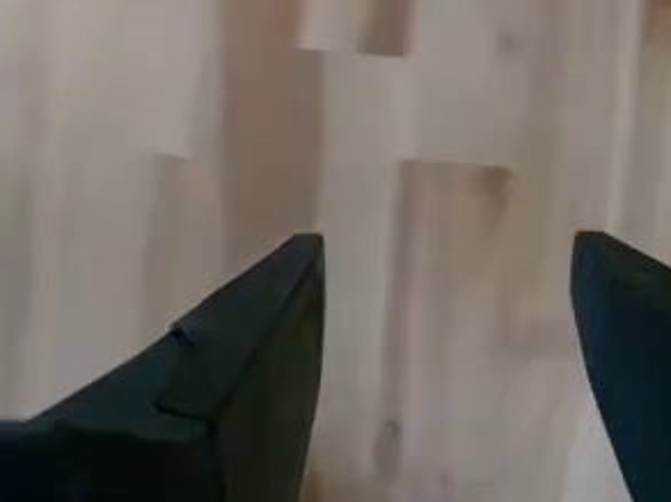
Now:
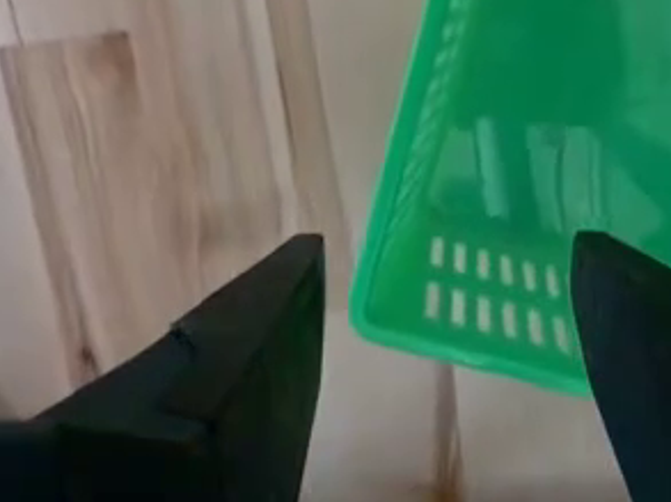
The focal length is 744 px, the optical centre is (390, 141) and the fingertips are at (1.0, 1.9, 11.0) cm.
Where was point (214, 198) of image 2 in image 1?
[542, 313]
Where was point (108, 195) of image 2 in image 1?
[454, 295]
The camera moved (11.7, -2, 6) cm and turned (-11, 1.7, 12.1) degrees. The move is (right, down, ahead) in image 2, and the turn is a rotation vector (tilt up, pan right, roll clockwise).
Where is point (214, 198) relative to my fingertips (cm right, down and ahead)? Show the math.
Match in image 1: (542, 313)
Lens distortion: small
Without the rotation = (542, 313) rotated by (11, -1.7, -12.1) degrees = (533, 136)
Parallax in x = 533 - 214 = 319 px
Pixels from centre = 533 - 390 = 143 px
Depth = (focal length * move right - pixels from centre * move ahead) / parallax = (744 * 11.7 - 143 * 6) / 319 = (8704.8 - 858) / 319 = 7846.8 / 319 = 24.6 cm
Right of the camera = (x - centre x) * depth / focal length = (214 - 390) * 24.6 / 744 = -5.8 cm
Down from the camera = (y - centre y) * depth / focal length = (198 - 141) * 24.6 / 744 = 1.9 cm
Offset = (right, down, depth) - fingertips = (-5.8, 1.9, 24.6) - (1.0, 1.9, 11.0) = (-6.8, 0.0, 13.6) cm
Between the fingers? no
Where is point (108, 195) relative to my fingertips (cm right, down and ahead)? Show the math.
Match in image 1: (454, 295)
Lens distortion: small
Without the rotation = (454, 295) rotated by (11, -1.7, -12.1) degrees = (446, 137)
Parallax in x = 446 - 108 = 338 px
Pixels from centre = 446 - 390 = 56 px
Depth = (focal length * move right - pixels from centre * move ahead) / parallax = (744 * 11.7 - 56 * 6) / 338 = (8704.8 - 336) / 338 = 8368.8 / 338 = 24.8 cm
Right of the camera = (x - centre x) * depth / focal length = (108 - 390) * 24.8 / 744 = -9.4 cm
Down from the camera = (y - centre y) * depth / focal length = (195 - 141) * 24.8 / 744 = 1.8 cm
Offset = (right, down, depth) - fingertips = (-9.4, 1.8, 24.8) - (1.0, 1.9, 11.0) = (-10.4, -0.1, 13.8) cm
Between the fingers? no
